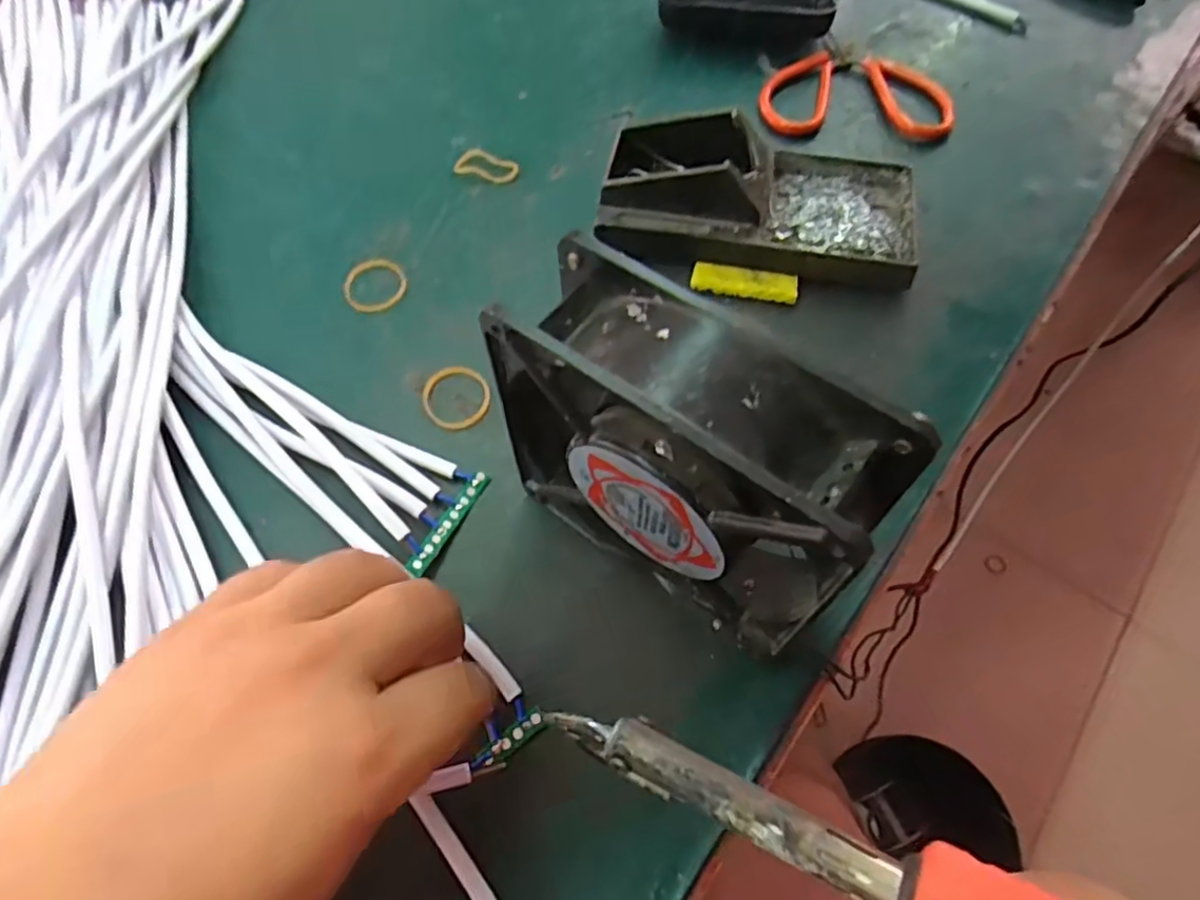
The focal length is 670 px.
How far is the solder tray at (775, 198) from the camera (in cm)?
34.7
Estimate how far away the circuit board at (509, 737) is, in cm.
23.6
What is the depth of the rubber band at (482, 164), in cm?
38.2
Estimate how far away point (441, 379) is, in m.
0.304
